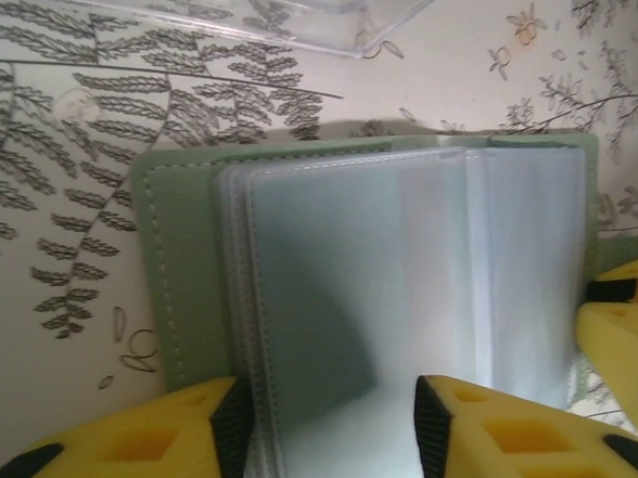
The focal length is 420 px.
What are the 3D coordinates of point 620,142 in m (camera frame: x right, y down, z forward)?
(0.123, -0.039, 0.169)

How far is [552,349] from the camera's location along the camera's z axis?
0.497 ft

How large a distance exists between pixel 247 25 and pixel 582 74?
128 millimetres

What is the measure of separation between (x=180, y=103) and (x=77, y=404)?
0.205 feet

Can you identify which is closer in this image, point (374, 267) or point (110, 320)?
point (110, 320)

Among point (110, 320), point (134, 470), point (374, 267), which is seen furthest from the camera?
point (374, 267)

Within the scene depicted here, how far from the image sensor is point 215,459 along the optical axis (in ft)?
0.240

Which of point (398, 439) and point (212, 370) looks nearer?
point (212, 370)

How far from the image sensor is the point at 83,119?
77 millimetres

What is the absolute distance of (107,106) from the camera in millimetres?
79

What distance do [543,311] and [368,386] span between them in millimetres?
77

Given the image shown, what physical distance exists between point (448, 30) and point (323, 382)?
10.1 cm

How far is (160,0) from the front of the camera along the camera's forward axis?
0.081m

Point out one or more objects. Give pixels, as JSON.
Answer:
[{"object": "clear sleeves", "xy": [407, 272]}]

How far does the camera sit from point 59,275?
0.078 m

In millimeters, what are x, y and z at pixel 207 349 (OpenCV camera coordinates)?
(-24, 24, 92)

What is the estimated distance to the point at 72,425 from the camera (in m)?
0.081

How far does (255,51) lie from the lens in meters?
0.092
